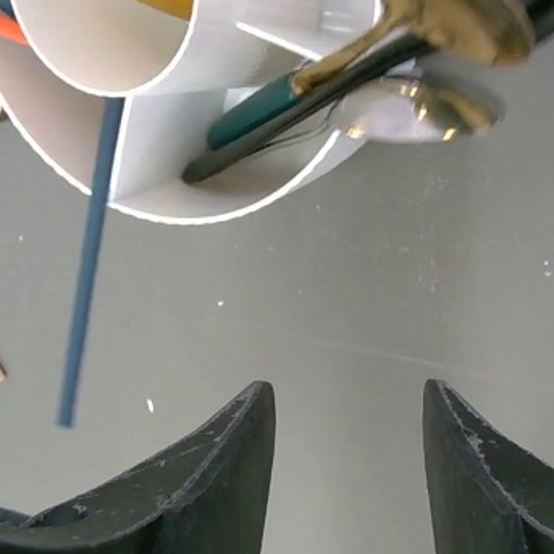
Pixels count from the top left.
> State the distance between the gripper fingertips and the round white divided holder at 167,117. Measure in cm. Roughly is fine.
12
